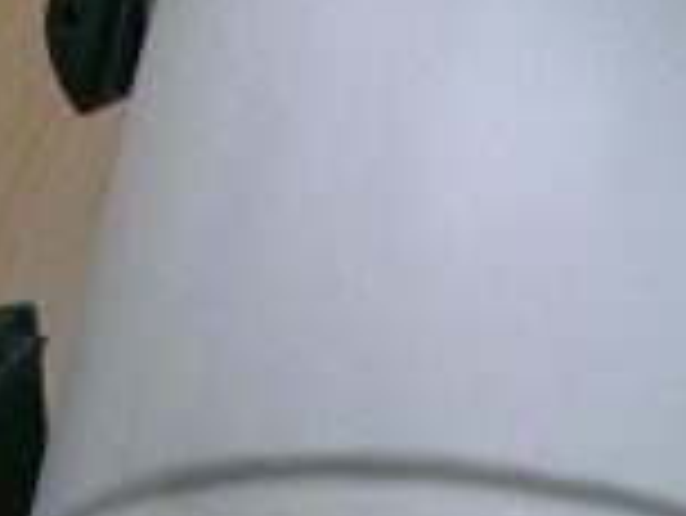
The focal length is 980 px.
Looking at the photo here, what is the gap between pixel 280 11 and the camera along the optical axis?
0.248 feet

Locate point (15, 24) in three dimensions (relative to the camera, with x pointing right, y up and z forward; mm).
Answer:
(-116, 82, 345)

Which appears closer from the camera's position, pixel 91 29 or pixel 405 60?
pixel 405 60

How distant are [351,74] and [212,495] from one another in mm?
31

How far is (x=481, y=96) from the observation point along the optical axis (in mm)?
69

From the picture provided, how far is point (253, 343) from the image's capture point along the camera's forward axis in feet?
0.214

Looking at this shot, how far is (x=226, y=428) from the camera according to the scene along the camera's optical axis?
0.063 metres

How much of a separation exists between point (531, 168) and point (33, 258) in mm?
244

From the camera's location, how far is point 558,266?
65 millimetres

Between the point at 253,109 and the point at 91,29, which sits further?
the point at 91,29

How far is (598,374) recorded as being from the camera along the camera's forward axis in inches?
2.48

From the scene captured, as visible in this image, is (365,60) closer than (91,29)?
Yes

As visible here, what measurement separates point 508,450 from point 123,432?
0.026 m

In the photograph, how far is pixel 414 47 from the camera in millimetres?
71

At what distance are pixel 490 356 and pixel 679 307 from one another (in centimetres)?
1.4

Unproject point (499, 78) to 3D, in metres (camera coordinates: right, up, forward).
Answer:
(0.011, 0.013, 0.069)

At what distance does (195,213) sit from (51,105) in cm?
27.2

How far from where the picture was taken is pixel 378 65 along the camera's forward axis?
71 mm

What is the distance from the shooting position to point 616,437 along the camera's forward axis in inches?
2.43

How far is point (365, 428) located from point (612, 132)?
27 mm

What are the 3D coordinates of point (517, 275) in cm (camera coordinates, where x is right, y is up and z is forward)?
(1.2, -0.1, 6.5)
